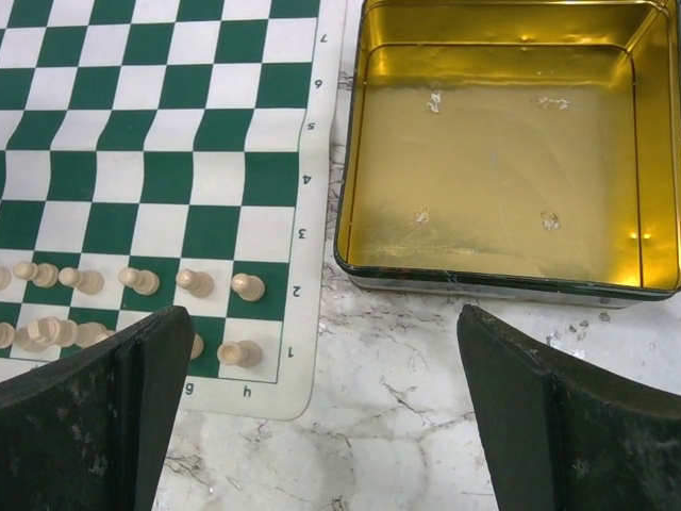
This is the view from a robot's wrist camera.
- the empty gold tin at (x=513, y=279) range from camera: 22.6 centimeters.
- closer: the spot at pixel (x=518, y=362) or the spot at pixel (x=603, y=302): The spot at pixel (x=518, y=362).
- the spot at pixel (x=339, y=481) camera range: 26.0 centimeters.
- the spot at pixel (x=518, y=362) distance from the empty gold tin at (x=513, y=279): 13.6 centimeters.
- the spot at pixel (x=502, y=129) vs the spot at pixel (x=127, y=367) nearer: The spot at pixel (x=127, y=367).
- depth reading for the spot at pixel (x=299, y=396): 27.3 centimeters.
